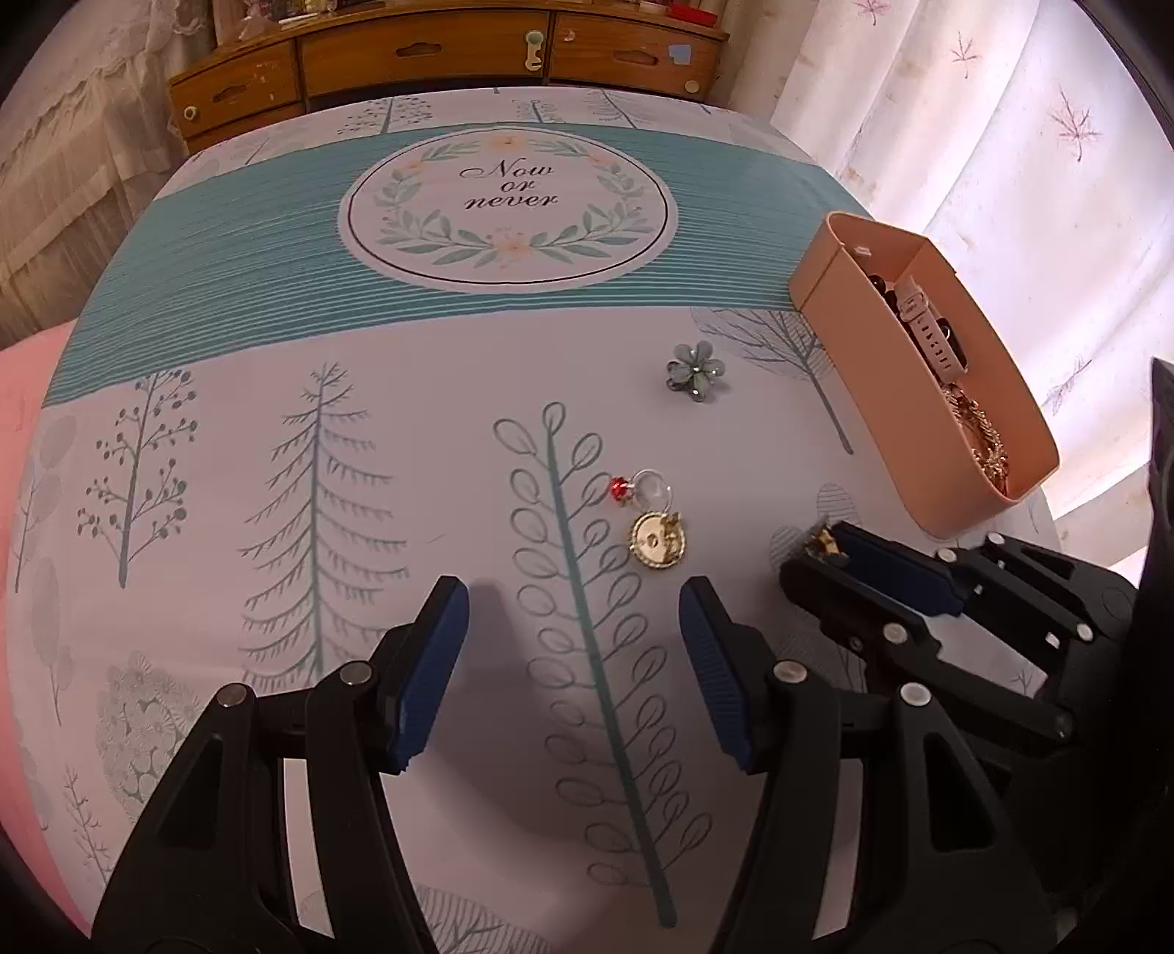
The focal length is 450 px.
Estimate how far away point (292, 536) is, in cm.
12.9
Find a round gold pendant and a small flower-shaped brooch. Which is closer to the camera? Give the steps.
Round gold pendant: pixel (658, 534), depth ≈ 14.3 cm
Small flower-shaped brooch: pixel (695, 369), depth ≈ 16.7 cm
Compare the depths: 14.3 < 16.7
Closer: round gold pendant
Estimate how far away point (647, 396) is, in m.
0.172
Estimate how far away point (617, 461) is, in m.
0.158
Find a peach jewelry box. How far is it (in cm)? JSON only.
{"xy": [943, 488], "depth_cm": 14.3}
